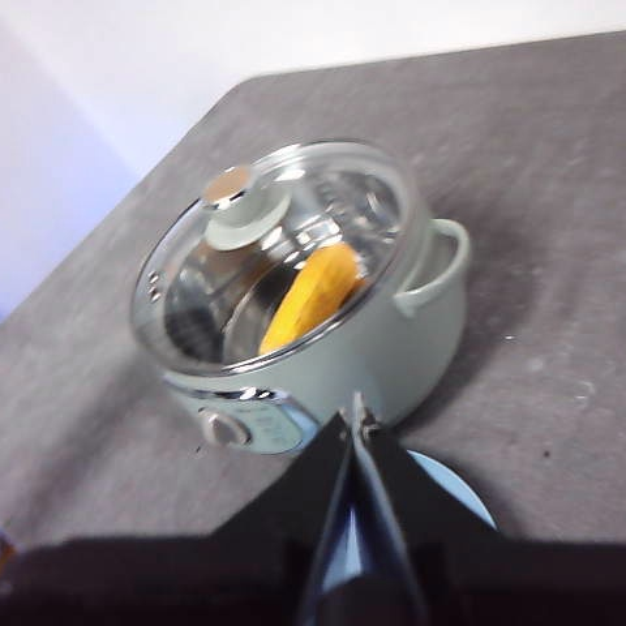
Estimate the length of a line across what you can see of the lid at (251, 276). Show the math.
Physical size ≈ 22.7 cm
Edge pixels: (164, 364), (378, 150)
Apparent size = √((378 − 164)² + (364 − 150)²) = 303 px
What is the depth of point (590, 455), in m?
0.377
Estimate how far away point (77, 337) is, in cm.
72.1
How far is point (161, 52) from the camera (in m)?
1.115
